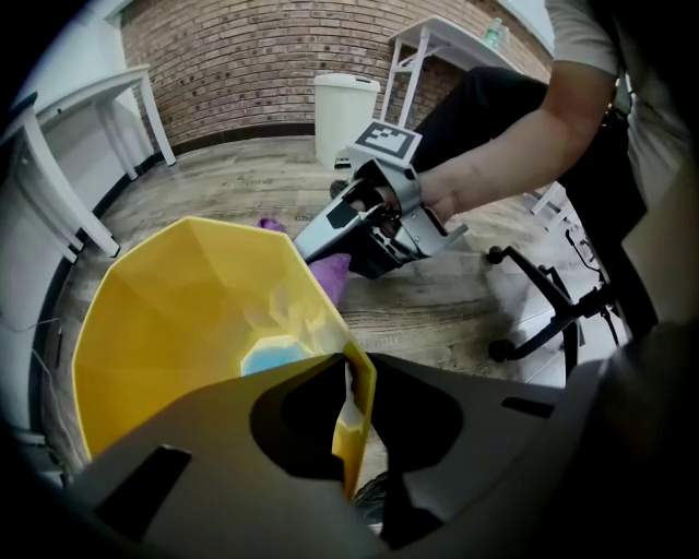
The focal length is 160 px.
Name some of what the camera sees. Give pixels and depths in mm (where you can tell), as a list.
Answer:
- white lidded bin [344, 115]
- cloth [328, 269]: 150 mm
- yellow trash bin [197, 316]

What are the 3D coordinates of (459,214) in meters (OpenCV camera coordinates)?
(0.508, -0.283, 0.656)

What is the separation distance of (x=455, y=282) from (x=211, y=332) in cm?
57.5

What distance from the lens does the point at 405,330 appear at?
0.37m

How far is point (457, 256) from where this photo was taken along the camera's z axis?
1.687 ft

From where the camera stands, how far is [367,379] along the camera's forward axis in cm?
8.4

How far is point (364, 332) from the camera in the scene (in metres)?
0.36

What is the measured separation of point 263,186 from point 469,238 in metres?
0.87

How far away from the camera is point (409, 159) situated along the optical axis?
0.429ft

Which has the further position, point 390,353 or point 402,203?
point 390,353

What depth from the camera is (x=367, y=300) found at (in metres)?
0.39

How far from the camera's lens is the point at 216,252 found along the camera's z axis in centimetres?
12.6

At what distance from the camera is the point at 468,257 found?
52.2 centimetres

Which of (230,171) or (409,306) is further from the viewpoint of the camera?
(230,171)

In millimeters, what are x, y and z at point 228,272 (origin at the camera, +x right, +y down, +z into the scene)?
(-115, -3, 137)

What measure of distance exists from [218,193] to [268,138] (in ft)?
2.44

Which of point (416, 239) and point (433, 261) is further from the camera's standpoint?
point (433, 261)

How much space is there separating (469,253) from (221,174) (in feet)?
3.83
